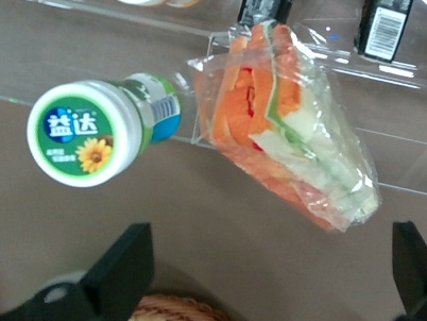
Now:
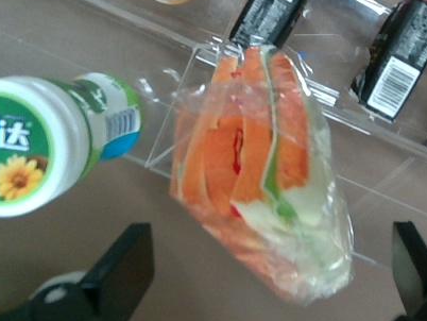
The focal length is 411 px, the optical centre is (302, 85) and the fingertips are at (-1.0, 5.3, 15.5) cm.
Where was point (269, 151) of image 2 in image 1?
[270, 92]
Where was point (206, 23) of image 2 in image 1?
[220, 17]
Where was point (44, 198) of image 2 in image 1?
[116, 167]
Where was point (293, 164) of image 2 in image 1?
[288, 96]
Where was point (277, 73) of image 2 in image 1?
[277, 39]
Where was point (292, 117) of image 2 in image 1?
[288, 66]
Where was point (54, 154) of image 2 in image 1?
[116, 132]
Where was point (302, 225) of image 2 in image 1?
[311, 149]
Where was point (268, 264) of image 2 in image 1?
[299, 193]
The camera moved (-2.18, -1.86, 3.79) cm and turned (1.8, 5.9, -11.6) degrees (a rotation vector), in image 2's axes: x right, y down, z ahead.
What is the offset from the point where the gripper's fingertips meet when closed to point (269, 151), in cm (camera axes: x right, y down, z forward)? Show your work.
Match in image 1: (270, 92)
Lens distortion: small
Without the rotation = (270, 92) rotated by (-1.8, -5.9, 11.6) degrees = (225, 94)
Shift in y = 94 - 151 = -57 px
Pixels from centre = 94 - 85 = 9 px
Depth = (focal length * move down - pixels from centre * move ahead) / shift = (411 * (-1.86) - 9 * 3.79) / (-57) = (-764.46 - 34.11) / (-57) = -798.57 / (-57) = 14.0 cm
Right of the camera = (x - centre x) * depth / focal length = (269 - 302) * 14.0 / 411 = -1.1 cm
Down from the camera = (y - centre y) * depth / focal length = (151 - 85) * 14.0 / 411 = 2.2 cm
From the fingertips = (right, down, depth) - fingertips = (-1.1, 2.2, 14.0) - (-1.0, 5.3, 15.5) = (-0.1, -3.1, -1.5) cm
Between the fingers? no
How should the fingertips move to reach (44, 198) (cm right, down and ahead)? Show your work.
Match in image 1: (116, 167)
Lens distortion: small
Without the rotation = (116, 167) rotated by (-1.8, -5.9, 11.6) degrees = (46, 139)
Shift in y = 139 - 198 = -59 px
Pixels from centre = 139 - 85 = 54 px
Depth = (focal length * move down - pixels from centre * move ahead) / shift = (411 * (-1.86) - 54 * 3.79) / (-59) = (-764.46 - 204.66) / (-59) = -969.12 / (-59) = 16.4 cm
Right of the camera = (x - centre x) * depth / focal length = (44 - 302) * 16.4 / 411 = -10.3 cm
Down from the camera = (y - centre y) * depth / focal length = (198 - 85) * 16.4 / 411 = 4.5 cm
From the fingertips = (right, down, depth) - fingertips = (-10.3, 4.5, 16.4) - (-1.0, 5.3, 15.5) = (-9.3, -0.8, 0.9) cm
Between the fingers? no
